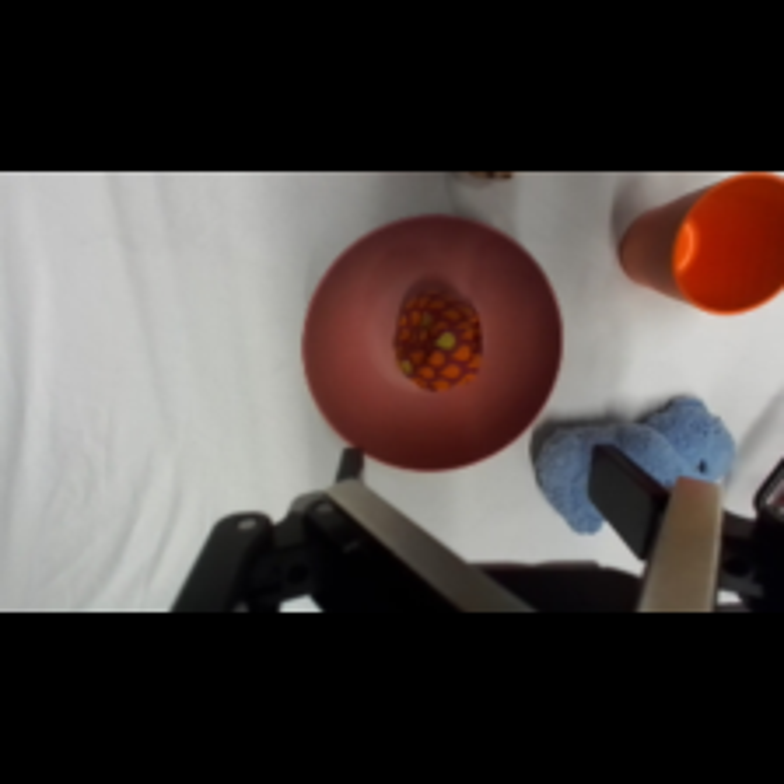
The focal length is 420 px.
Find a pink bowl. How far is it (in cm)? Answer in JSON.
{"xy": [355, 379], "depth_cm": 32.1}
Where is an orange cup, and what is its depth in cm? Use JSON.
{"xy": [719, 250], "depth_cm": 29.3}
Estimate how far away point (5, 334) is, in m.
0.33
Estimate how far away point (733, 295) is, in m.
0.27
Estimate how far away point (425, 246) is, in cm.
29.1
